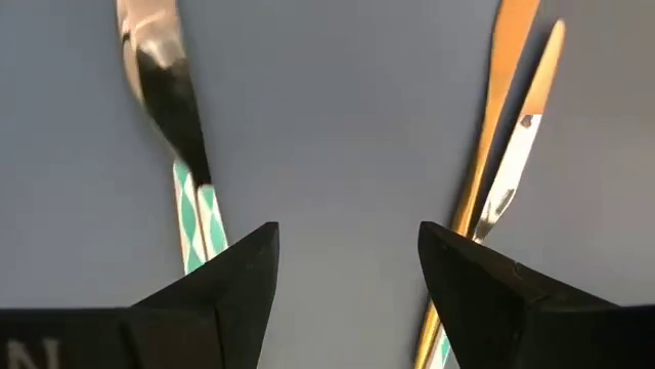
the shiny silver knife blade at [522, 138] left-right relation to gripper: right
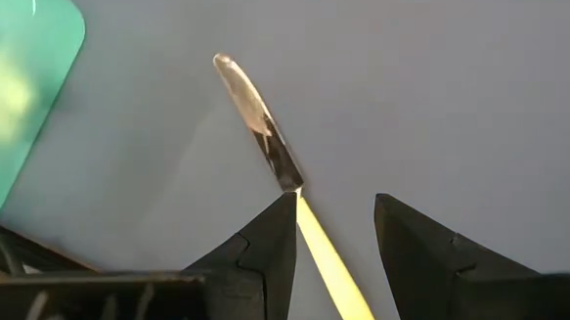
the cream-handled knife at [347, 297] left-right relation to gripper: right
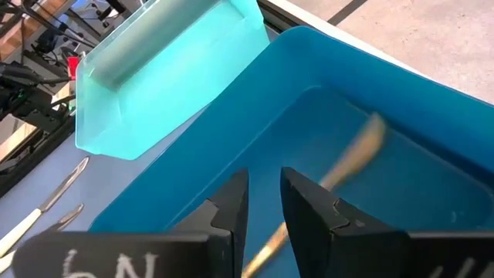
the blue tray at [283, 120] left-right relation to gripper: right
